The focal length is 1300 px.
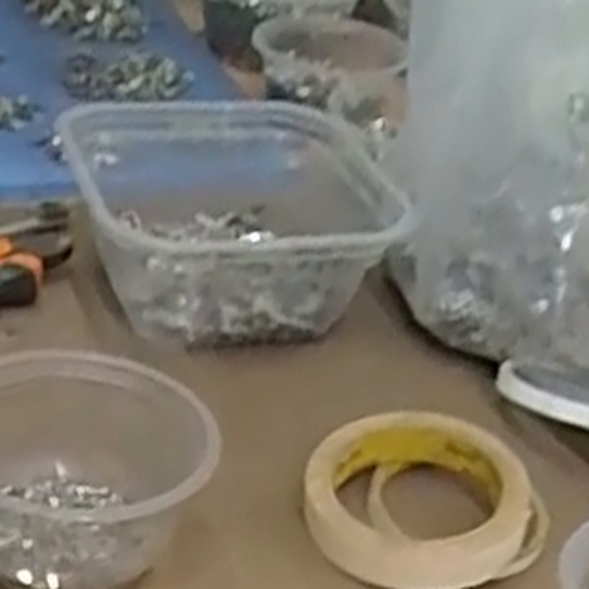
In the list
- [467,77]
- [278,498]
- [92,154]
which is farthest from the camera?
[92,154]

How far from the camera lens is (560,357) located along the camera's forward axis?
2.270 feet

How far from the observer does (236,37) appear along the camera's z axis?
1060 millimetres

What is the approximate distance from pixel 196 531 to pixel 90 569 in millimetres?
57

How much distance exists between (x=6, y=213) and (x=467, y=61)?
284 mm

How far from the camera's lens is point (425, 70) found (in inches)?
26.77

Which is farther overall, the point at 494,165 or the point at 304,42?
the point at 304,42

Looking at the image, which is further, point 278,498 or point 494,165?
point 494,165

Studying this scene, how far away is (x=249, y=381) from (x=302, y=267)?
67 mm

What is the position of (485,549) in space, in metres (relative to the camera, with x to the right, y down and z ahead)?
(0.081, 0.108, 0.549)

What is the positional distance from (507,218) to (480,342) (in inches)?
2.85

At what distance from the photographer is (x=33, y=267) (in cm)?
69.6

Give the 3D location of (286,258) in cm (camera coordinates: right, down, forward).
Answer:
(-0.5, -1.9, 68.9)

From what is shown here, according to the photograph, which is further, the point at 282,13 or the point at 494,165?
the point at 282,13

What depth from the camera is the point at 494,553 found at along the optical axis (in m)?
0.553

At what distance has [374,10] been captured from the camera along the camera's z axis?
109.6 cm

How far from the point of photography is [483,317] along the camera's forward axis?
27.59 inches

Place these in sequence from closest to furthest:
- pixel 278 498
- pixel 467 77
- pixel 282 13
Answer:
pixel 278 498 → pixel 467 77 → pixel 282 13

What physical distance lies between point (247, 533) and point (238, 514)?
0.010 metres

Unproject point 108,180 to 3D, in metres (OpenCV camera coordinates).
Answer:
(-0.113, -0.069, 0.790)

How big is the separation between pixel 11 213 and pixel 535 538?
369 mm

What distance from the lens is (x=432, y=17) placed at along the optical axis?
0.683 metres

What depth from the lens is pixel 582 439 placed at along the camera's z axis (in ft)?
2.108
